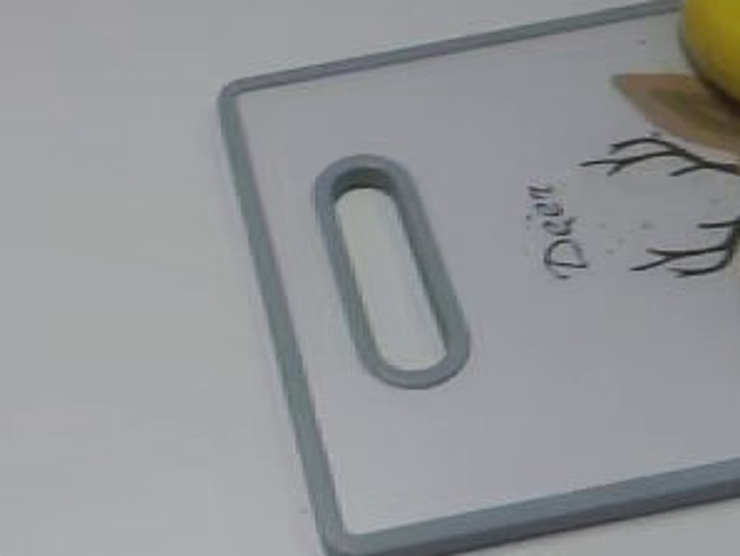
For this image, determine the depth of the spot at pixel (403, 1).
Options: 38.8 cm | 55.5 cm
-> 55.5 cm
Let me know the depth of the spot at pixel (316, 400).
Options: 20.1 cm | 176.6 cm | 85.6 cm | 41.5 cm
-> 41.5 cm
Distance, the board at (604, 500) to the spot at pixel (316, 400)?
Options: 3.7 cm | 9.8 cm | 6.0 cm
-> 9.8 cm
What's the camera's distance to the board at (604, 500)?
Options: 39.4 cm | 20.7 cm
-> 39.4 cm
